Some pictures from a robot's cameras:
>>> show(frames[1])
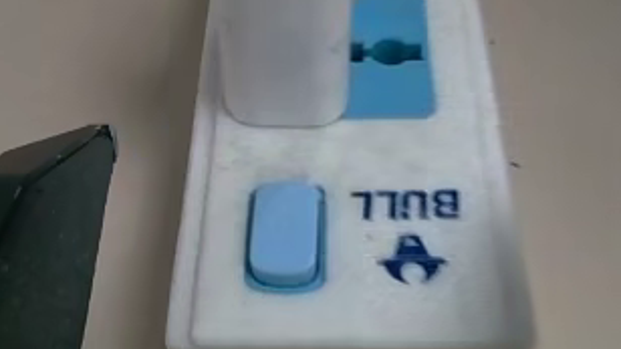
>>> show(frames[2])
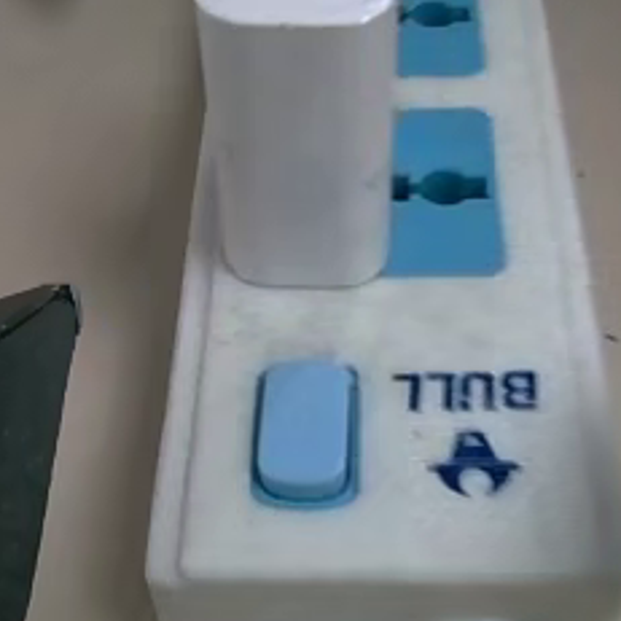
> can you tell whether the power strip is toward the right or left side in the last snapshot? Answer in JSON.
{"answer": "right"}
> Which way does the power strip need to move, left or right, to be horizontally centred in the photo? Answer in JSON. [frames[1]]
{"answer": "left"}
